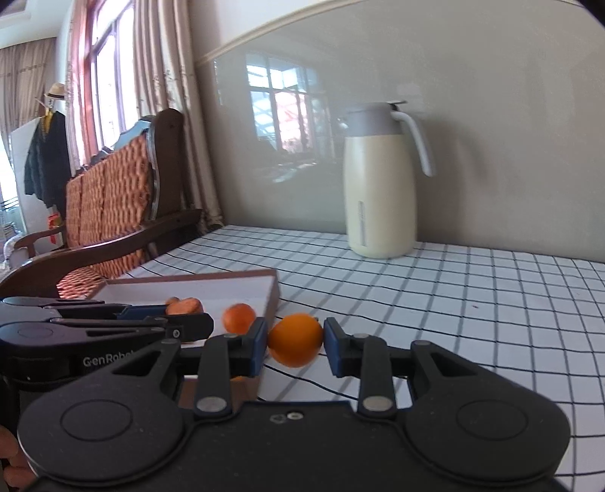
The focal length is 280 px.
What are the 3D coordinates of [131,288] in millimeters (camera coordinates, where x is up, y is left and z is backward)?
(-54, 295, -438)

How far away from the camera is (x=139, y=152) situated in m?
0.767

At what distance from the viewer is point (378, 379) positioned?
0.223ft

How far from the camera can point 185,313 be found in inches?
7.35

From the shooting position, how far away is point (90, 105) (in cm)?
150.1

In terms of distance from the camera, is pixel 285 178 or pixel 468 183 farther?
pixel 285 178

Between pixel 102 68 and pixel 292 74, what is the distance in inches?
74.90

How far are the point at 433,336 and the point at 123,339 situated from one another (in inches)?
11.91

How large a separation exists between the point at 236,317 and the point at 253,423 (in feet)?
0.945

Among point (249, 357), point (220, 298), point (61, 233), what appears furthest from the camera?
point (61, 233)

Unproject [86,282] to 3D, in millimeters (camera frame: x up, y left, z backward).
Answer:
(-110, 943, -1008)

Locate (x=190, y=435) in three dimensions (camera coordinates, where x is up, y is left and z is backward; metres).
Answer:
(-0.036, 0.021, -0.046)

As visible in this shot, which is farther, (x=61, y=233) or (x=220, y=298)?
(x=61, y=233)

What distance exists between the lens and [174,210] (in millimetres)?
815

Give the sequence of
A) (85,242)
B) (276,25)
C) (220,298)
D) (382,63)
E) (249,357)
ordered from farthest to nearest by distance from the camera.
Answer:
(85,242), (276,25), (382,63), (220,298), (249,357)

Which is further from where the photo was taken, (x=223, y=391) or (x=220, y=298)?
(x=220, y=298)

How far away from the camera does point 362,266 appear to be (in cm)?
48.0

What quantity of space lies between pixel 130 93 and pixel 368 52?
4.631 ft

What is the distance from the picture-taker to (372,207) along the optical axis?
0.464 metres

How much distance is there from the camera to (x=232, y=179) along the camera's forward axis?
2.742 ft

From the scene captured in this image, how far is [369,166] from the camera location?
44.5cm

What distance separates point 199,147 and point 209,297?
578mm

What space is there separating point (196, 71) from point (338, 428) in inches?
39.79
